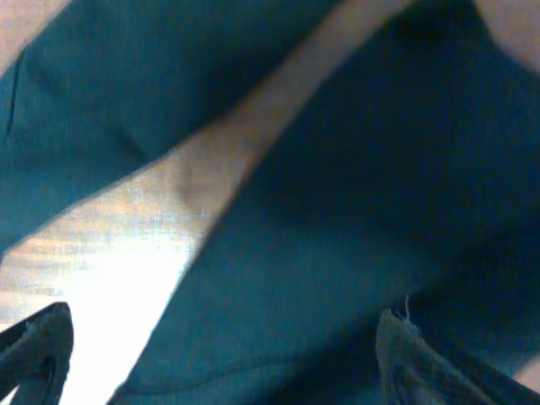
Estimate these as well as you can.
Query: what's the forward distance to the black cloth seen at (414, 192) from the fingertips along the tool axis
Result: about 61 mm
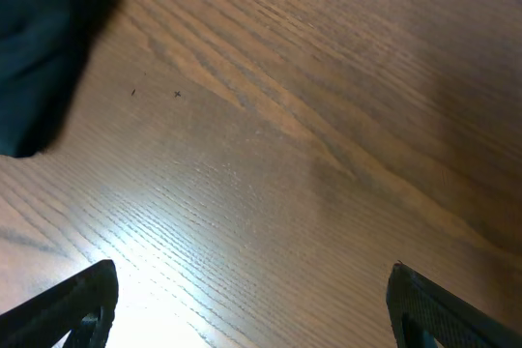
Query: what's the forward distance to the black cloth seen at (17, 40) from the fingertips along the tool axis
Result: about 204 mm
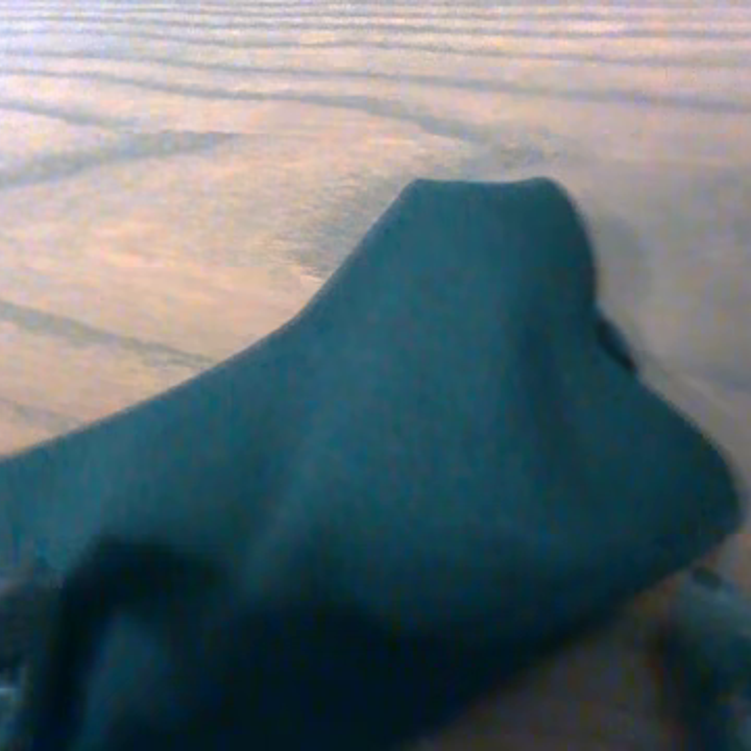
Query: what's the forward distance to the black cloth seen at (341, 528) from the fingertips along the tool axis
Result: about 20 mm
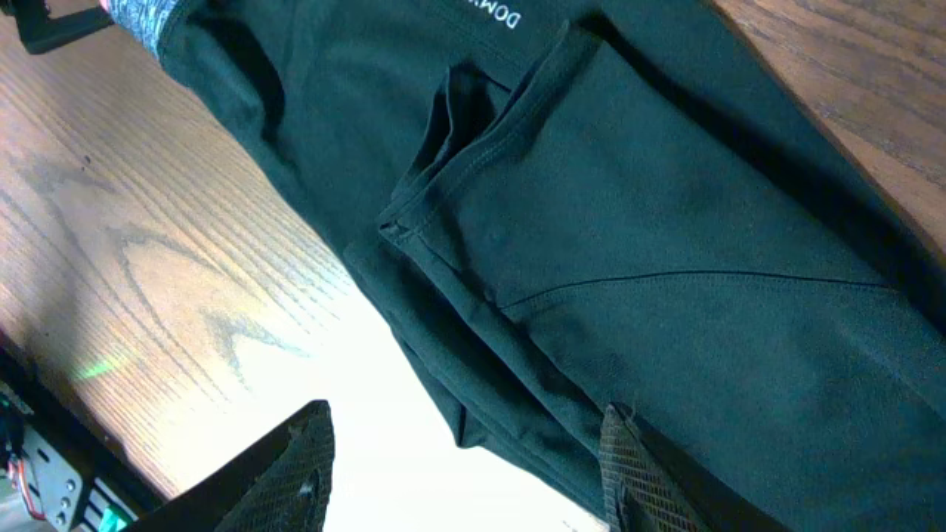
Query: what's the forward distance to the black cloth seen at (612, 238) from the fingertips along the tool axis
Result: about 123 mm
